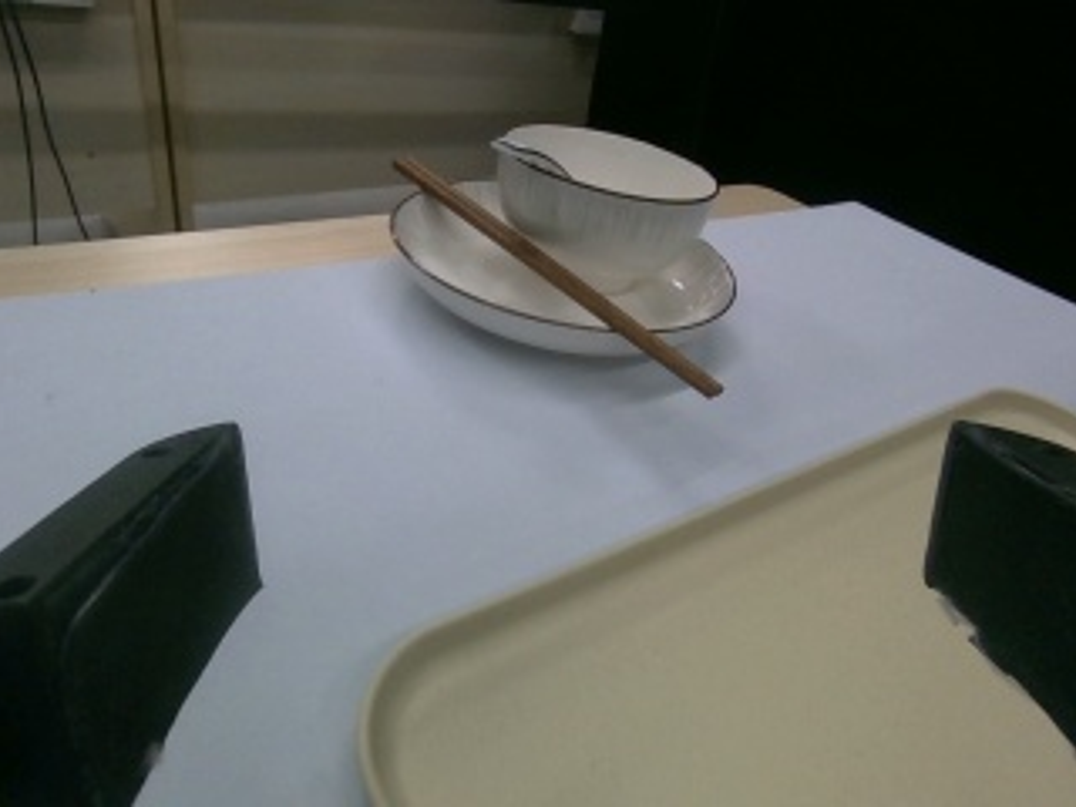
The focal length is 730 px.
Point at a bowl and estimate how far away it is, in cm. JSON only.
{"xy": [603, 196], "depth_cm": 32.9}
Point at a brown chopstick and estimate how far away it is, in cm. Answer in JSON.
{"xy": [506, 237], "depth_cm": 35.6}
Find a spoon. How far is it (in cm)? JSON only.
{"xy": [539, 163], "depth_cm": 32.9}
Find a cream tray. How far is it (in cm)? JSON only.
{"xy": [741, 664], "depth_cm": 21.7}
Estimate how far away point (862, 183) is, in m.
1.148
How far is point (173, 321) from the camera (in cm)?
32.1
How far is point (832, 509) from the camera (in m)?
0.282
